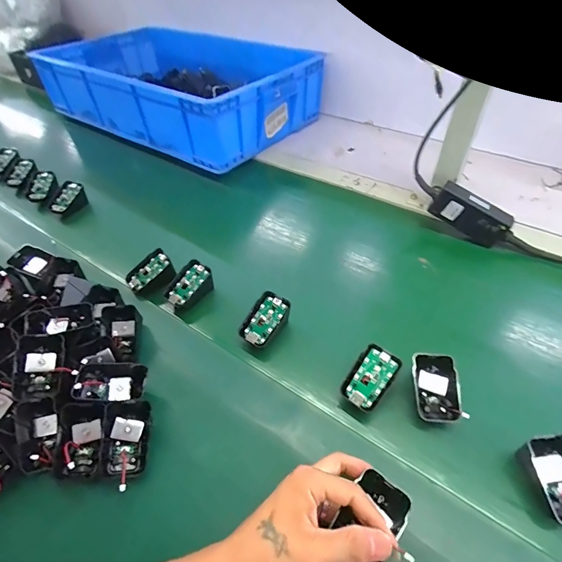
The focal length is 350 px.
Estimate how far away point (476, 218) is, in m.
0.537
